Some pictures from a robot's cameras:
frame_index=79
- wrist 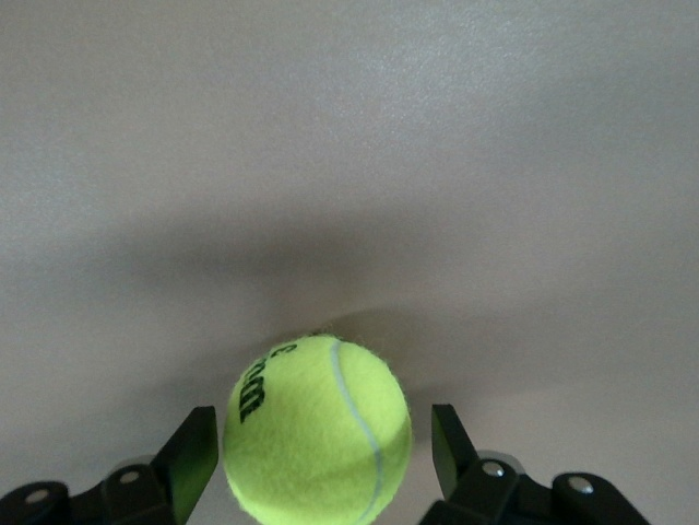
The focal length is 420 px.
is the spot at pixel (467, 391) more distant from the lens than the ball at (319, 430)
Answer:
yes
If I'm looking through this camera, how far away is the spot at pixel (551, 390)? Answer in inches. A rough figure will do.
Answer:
Its depth is about 7 inches.
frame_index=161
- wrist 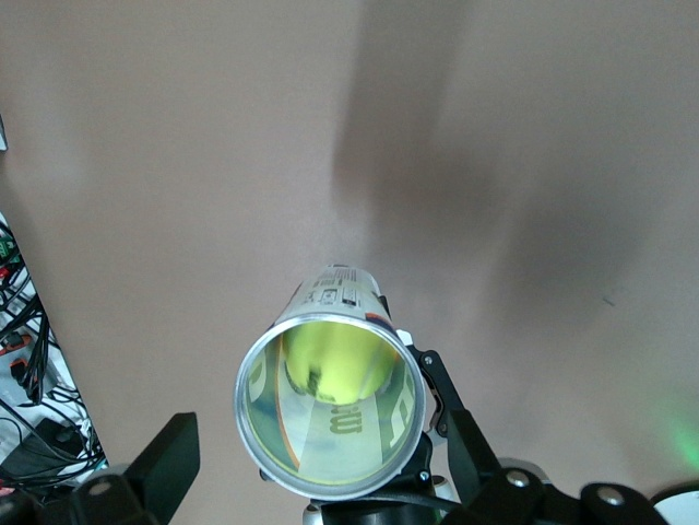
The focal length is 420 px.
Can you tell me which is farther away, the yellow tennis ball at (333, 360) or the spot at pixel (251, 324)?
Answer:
That's the spot at pixel (251, 324).
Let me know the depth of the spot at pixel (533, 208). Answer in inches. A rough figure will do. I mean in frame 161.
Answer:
About 16 inches.
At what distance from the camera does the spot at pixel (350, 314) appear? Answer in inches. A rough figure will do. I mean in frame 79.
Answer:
I'd say 7 inches.
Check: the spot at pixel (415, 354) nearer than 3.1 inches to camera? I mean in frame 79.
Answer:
no
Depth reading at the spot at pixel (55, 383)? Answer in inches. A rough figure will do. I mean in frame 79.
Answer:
Its depth is about 7 inches.
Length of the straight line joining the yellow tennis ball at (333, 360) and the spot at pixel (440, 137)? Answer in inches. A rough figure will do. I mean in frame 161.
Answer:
Looks like 9 inches.
